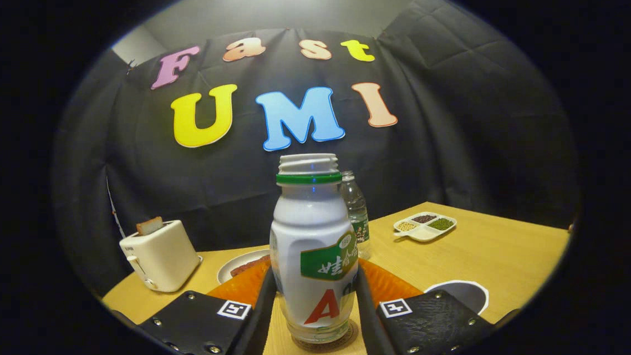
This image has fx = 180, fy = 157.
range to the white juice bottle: 8.7 cm
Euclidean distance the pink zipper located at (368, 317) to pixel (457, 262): Not in view
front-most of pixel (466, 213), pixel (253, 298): Pixel (253, 298)
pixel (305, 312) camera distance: 8.8 cm
